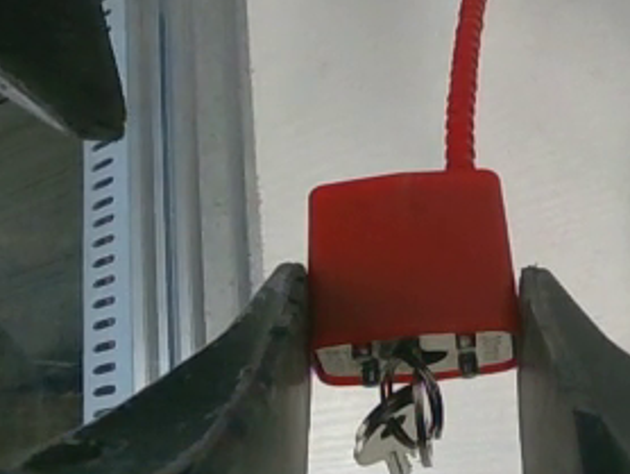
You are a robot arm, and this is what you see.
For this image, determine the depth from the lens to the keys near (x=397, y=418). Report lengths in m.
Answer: Around 0.139 meters.
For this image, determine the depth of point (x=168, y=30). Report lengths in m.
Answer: Around 0.474 meters.
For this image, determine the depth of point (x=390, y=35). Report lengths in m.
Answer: Around 0.372 meters.
